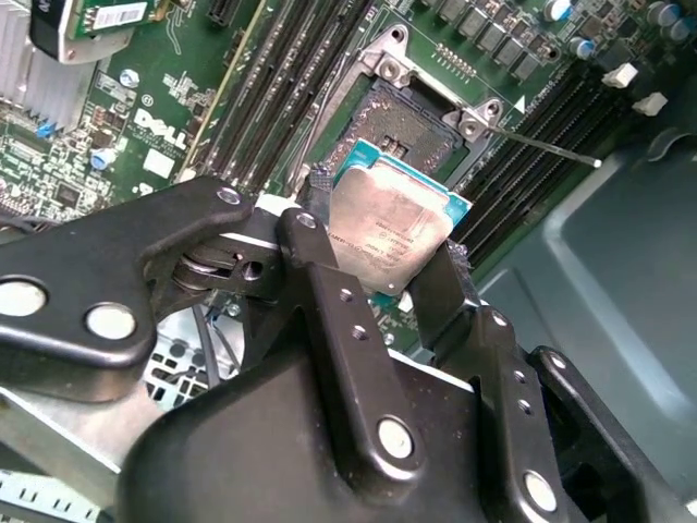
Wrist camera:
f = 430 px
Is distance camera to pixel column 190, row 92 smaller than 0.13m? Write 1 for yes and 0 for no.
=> 0
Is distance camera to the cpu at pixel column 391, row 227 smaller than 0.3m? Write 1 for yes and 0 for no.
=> 1
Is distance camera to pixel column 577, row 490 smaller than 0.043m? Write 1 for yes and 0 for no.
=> 0
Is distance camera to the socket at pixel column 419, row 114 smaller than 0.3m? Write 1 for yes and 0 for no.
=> 1
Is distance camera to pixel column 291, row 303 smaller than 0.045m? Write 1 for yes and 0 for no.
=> 0
